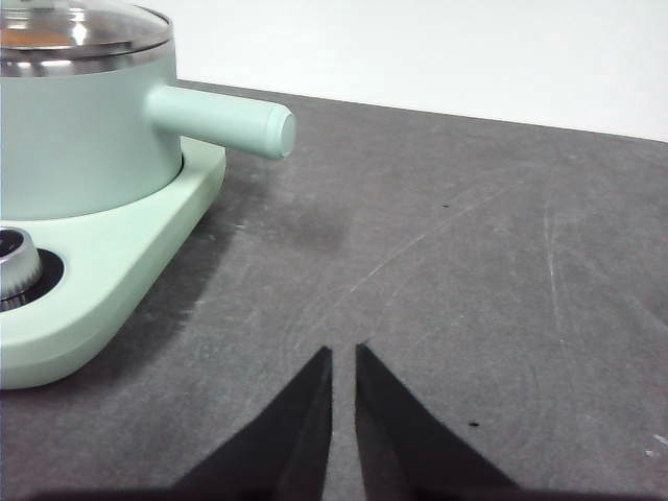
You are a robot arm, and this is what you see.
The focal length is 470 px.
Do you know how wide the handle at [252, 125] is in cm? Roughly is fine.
3
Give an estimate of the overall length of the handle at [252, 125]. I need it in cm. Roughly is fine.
9
